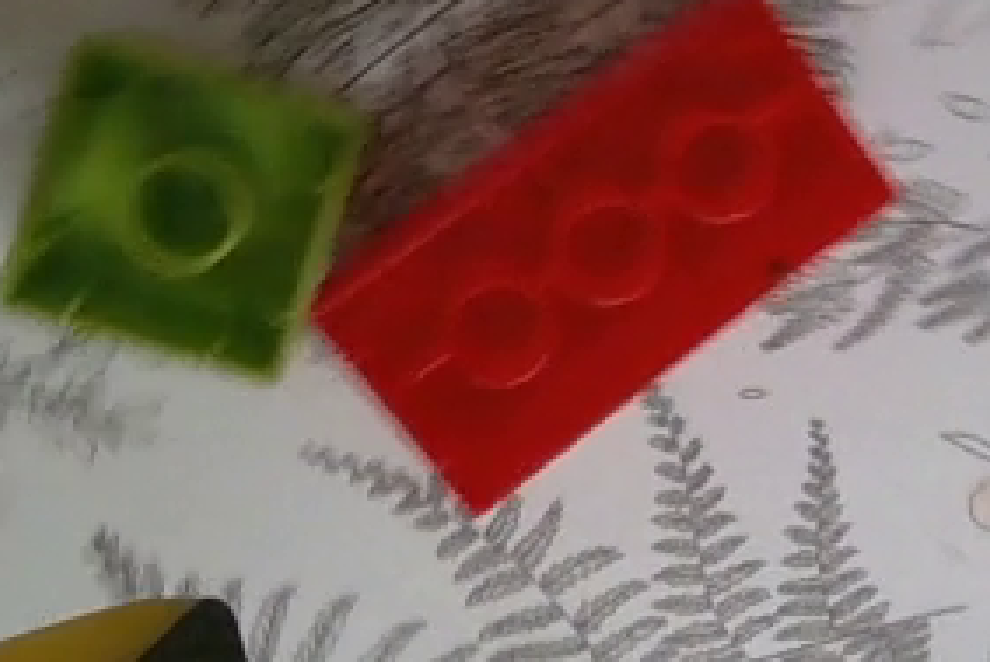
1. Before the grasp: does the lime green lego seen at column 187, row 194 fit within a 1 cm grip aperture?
No.
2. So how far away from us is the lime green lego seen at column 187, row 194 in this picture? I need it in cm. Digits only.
15.0
